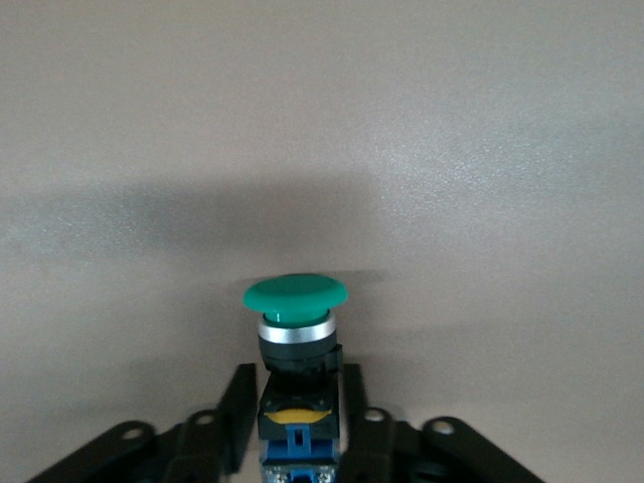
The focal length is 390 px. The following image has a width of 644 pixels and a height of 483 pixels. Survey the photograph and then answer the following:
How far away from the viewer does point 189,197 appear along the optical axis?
16.5 cm

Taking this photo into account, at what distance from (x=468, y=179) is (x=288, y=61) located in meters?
0.09

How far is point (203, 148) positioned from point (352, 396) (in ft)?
0.37

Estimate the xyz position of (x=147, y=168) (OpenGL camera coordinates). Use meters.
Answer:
(-0.075, 0.031, -0.163)

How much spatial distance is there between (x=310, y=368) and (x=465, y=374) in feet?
0.24

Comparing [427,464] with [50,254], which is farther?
[50,254]

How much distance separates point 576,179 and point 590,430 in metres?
0.11

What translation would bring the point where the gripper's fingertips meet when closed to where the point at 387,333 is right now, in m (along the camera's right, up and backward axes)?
(0.038, 0.020, -0.006)

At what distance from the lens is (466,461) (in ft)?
0.31

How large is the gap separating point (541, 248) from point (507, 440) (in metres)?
0.09

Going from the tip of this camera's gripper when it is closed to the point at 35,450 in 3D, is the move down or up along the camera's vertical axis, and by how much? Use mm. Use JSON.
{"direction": "down", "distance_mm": 37}

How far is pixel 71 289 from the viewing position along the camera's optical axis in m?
0.17

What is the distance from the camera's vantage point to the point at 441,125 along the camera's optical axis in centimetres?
15.8

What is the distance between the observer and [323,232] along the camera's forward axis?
0.541 ft

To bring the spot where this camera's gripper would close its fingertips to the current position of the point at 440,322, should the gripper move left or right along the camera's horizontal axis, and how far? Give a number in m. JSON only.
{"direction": "right", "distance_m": 0.061}

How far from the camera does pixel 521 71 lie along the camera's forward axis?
0.506 feet

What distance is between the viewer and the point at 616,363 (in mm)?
168

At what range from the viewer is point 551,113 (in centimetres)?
15.6

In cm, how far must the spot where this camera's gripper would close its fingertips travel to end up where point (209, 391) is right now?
4.3

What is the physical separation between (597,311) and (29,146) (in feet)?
0.83

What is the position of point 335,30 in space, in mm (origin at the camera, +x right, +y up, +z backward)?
(4, 85, -154)

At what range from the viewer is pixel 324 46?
0.15 metres

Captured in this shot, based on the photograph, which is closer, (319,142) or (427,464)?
(427,464)

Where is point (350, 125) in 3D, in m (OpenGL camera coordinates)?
(0.011, 0.048, -0.159)
